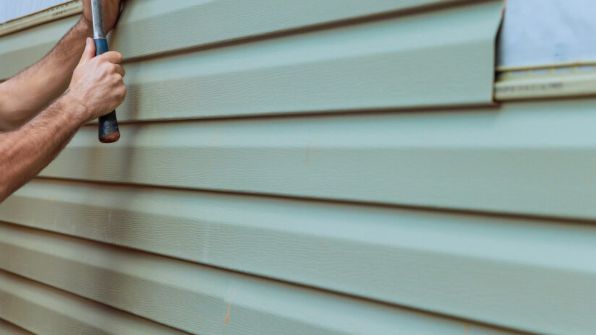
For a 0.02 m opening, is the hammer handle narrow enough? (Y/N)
N
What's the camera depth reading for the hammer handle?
1.56 m
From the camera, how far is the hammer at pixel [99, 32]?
1.59 m
